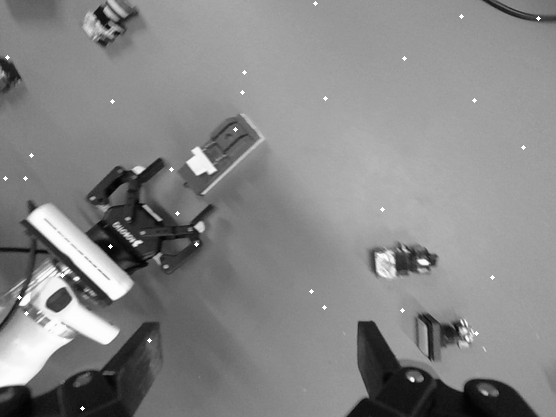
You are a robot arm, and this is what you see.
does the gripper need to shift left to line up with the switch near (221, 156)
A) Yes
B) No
A

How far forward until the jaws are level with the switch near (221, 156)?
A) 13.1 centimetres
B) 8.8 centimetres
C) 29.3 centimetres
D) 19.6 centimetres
C

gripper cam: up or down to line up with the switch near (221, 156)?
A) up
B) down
A

